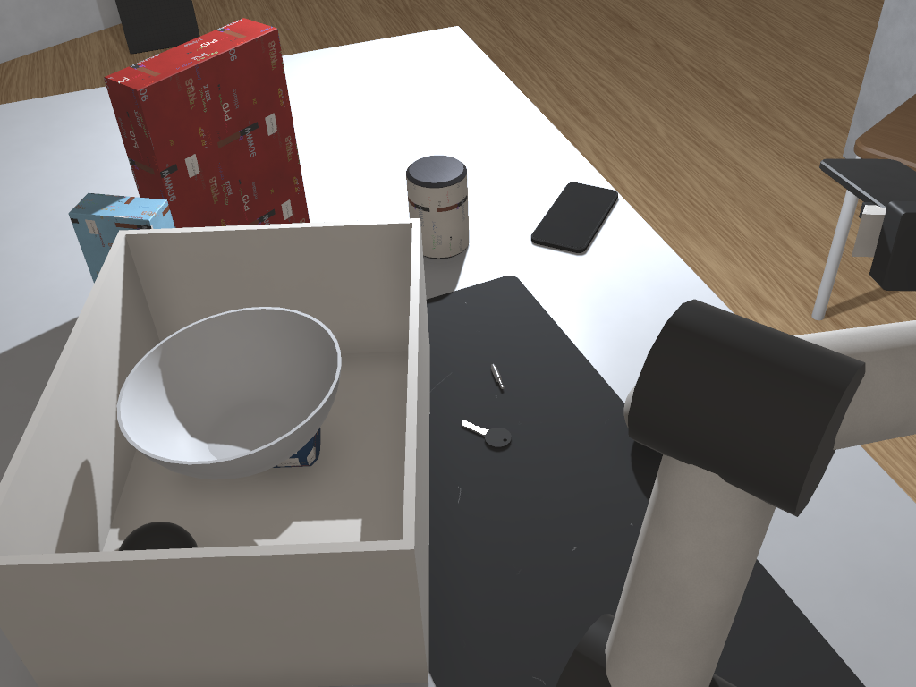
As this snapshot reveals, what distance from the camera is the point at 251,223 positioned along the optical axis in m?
1.104

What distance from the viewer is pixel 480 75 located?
5.080ft

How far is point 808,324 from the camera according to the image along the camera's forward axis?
2159mm

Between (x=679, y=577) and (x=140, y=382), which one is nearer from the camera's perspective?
(x=679, y=577)

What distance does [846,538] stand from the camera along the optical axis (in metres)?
0.799

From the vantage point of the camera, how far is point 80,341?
2.574 ft

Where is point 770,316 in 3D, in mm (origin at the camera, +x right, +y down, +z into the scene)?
(752, -66, 2187)

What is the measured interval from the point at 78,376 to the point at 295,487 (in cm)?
21.9

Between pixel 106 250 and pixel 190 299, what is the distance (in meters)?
0.102

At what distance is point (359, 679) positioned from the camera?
70.4 centimetres

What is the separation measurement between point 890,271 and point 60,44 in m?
3.717

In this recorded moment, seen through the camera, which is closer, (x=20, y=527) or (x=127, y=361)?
(x=20, y=527)

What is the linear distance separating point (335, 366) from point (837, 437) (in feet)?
1.577

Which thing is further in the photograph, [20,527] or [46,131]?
[46,131]

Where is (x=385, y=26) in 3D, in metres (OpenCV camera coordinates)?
(-0.293, -1.274, 3.652)

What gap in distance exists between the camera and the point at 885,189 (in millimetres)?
741

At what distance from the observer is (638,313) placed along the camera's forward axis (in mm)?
1047
